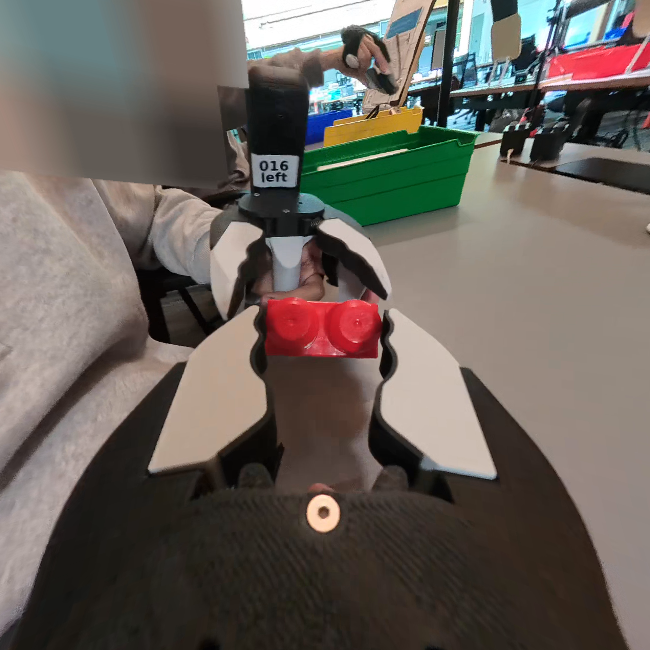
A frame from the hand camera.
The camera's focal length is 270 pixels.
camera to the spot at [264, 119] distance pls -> Its depth is about 0.193 metres.
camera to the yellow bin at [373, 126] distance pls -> Its depth is about 0.795 metres.
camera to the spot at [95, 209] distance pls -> Its depth is about 0.261 metres.
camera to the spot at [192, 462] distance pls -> Its depth is about 0.062 metres.
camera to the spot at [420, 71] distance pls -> Its depth is about 4.187 metres.
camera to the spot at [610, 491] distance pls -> Its depth is about 0.145 metres.
